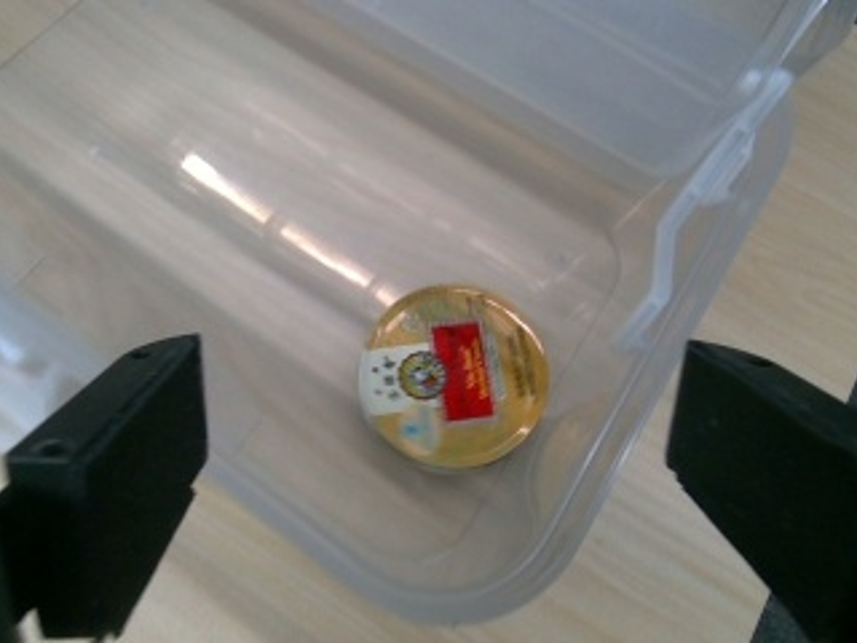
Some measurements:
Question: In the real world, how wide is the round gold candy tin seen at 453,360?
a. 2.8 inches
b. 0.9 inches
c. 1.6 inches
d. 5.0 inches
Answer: a. 2.8 inches

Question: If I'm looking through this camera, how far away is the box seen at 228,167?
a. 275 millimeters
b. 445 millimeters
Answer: a. 275 millimeters

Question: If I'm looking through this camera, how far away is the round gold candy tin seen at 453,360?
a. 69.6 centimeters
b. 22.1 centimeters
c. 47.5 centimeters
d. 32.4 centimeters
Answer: b. 22.1 centimeters

